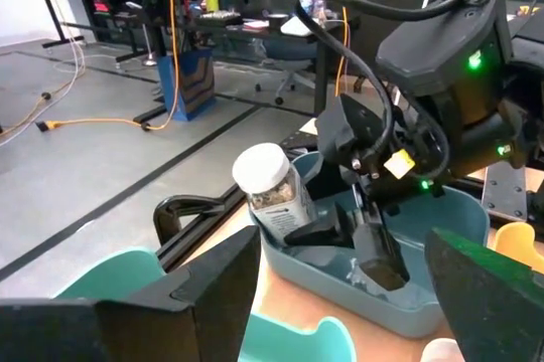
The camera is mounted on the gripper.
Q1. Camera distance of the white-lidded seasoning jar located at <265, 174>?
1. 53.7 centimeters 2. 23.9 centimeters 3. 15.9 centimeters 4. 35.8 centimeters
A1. 2

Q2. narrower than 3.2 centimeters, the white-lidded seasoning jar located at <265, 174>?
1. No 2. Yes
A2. 1

